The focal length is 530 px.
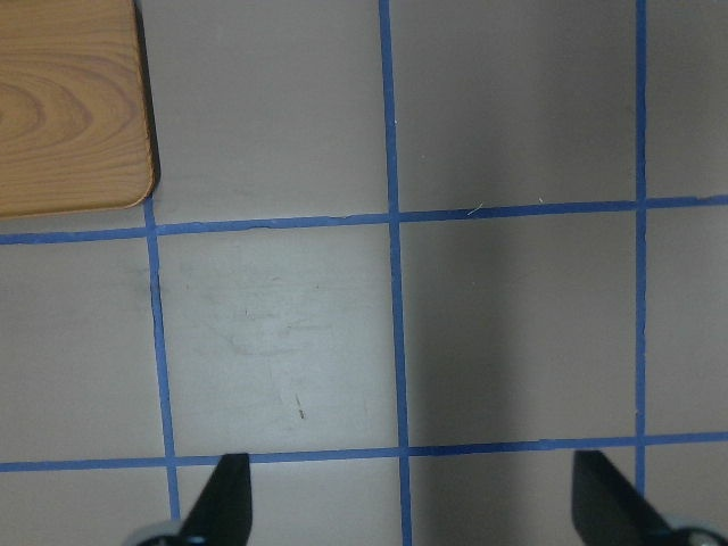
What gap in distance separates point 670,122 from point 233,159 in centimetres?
42.5

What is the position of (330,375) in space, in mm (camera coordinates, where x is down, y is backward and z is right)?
(105, -535, -39)

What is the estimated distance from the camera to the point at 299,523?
550 millimetres

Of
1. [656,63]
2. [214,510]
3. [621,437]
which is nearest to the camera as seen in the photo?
[214,510]

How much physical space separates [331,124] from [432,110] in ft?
0.32

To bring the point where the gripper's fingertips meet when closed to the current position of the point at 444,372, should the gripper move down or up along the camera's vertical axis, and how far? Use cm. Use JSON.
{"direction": "down", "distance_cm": 4.3}

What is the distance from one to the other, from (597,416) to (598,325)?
0.308 ft

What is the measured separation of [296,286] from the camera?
1.727 feet

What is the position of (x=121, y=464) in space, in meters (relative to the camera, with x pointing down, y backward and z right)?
(0.201, -0.547, -0.258)

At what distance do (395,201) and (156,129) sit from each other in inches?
9.61

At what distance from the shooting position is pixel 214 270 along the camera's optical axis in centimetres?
52.6

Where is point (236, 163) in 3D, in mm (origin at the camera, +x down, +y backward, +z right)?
(-107, -516, -130)

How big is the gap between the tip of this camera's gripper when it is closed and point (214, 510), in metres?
0.06

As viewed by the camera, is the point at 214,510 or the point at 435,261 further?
the point at 435,261

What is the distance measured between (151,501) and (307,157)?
1.284 ft

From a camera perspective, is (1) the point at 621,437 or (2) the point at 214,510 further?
(1) the point at 621,437

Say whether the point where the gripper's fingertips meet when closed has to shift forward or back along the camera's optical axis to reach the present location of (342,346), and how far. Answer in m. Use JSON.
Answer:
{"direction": "forward", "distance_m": 0.371}

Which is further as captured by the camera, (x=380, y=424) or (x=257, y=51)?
(x=380, y=424)

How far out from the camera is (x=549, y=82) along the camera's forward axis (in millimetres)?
504

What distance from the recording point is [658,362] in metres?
0.53

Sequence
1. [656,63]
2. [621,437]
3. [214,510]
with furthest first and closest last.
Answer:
[621,437], [656,63], [214,510]

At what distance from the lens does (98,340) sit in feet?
1.75

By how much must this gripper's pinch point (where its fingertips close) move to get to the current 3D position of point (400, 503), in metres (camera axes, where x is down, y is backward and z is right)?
(0.182, -0.386, 0.021)

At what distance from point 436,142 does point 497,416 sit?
0.28 metres

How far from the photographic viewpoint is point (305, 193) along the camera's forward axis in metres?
0.52

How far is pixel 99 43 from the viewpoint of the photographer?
1.653 ft

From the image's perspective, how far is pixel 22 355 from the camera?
21.15 inches
